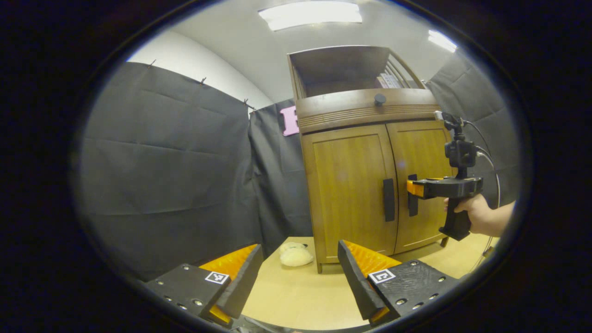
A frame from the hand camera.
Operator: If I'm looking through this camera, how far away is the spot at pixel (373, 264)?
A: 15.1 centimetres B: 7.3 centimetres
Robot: B: 7.3 centimetres
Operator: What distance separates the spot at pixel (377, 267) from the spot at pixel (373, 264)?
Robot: 0.5 centimetres
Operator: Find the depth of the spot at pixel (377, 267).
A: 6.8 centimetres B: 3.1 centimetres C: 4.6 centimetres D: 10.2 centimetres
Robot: A: 6.8 centimetres
